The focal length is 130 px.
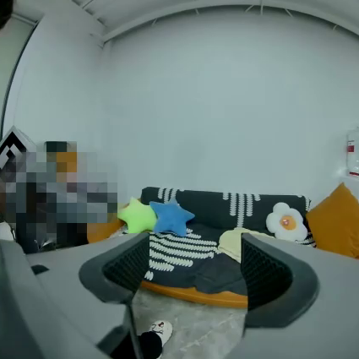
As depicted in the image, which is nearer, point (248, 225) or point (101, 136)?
point (248, 225)

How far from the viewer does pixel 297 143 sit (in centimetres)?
77.6

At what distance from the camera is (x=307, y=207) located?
2.484ft

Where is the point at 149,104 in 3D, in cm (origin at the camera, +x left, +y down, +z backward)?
(31.5, -74.1, -114.6)

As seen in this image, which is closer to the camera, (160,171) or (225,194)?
(225,194)

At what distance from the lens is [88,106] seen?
143.1 cm

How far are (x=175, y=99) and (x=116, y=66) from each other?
3.338 ft

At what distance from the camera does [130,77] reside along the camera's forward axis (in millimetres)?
1156

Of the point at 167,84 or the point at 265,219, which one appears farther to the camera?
the point at 167,84

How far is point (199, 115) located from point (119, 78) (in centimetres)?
111.8

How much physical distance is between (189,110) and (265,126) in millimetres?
662

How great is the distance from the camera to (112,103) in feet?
4.228

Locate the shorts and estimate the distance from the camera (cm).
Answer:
(229, 243), 75.6 cm

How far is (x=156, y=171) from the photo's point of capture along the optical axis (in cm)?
124.5

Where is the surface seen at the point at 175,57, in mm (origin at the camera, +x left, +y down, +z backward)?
(70, -1203, -967)

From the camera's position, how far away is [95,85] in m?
1.337

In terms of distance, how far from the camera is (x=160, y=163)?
1216 millimetres

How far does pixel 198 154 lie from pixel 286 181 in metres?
0.805
